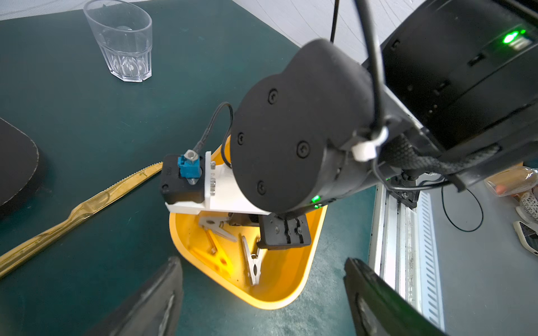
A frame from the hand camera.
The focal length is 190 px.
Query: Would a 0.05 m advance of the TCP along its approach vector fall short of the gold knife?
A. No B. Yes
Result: B. Yes
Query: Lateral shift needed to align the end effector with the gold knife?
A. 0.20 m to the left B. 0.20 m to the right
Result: A. 0.20 m to the left
